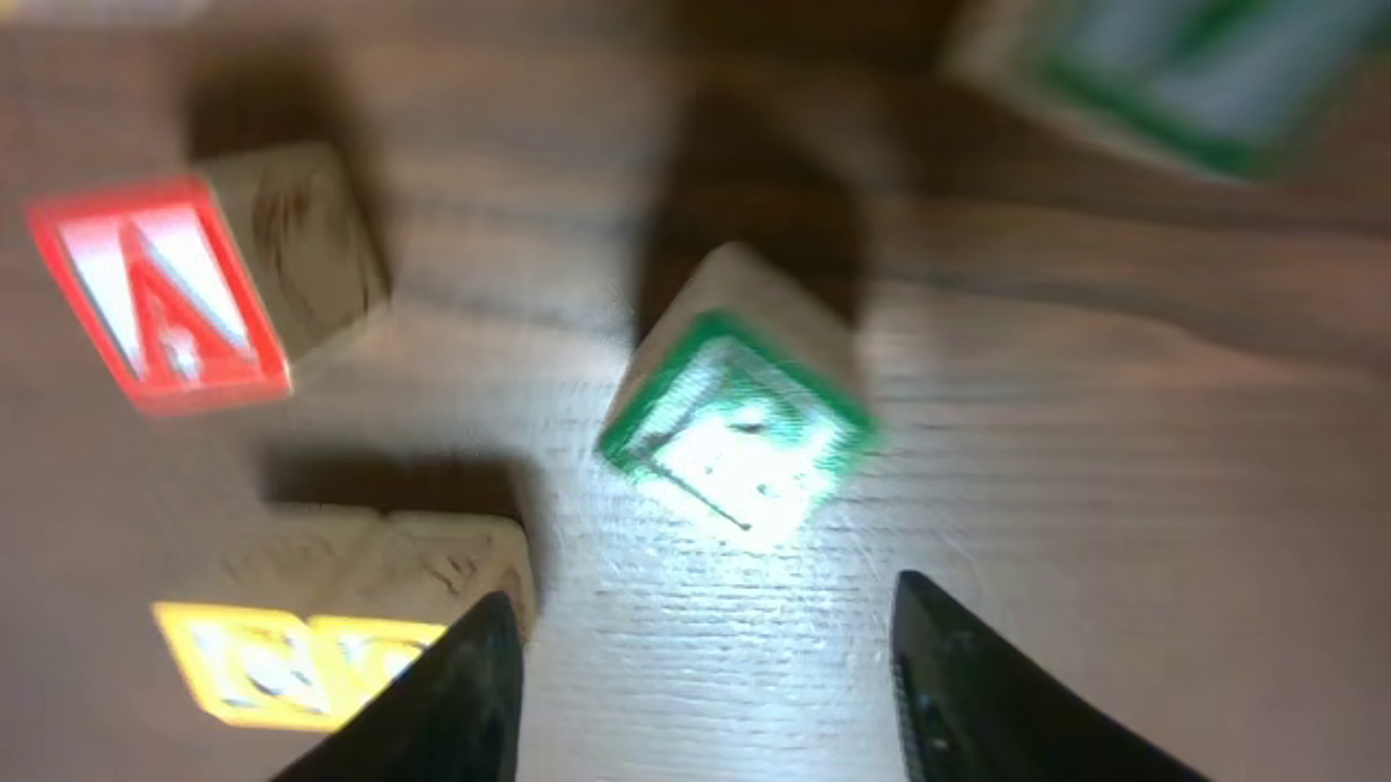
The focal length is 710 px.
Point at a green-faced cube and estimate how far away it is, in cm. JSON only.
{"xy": [1189, 83], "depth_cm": 7.1}
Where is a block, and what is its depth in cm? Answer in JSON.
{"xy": [214, 268], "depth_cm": 9.4}
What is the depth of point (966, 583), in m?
0.14
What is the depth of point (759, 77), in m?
0.10
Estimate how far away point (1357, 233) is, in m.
0.10
